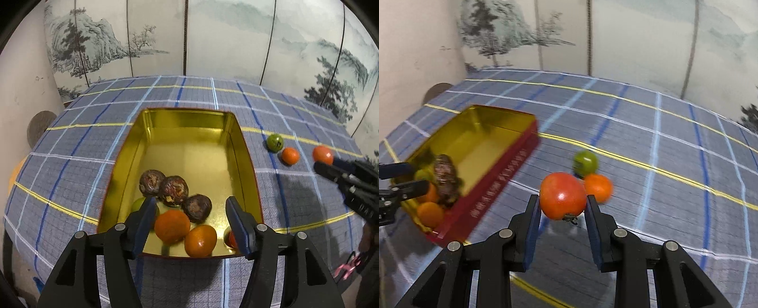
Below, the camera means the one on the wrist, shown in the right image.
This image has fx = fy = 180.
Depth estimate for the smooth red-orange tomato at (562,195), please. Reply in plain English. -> Estimated at 10.3 centimetres.
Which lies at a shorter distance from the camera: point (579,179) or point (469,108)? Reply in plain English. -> Point (579,179) is the nearer one.
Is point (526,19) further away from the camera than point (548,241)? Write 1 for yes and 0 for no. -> 1
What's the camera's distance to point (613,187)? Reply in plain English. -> I'd say 22.8 centimetres.
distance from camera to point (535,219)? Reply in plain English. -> It's roughly 9.1 centimetres from the lens.
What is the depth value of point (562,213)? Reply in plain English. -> Its depth is about 10.3 centimetres.
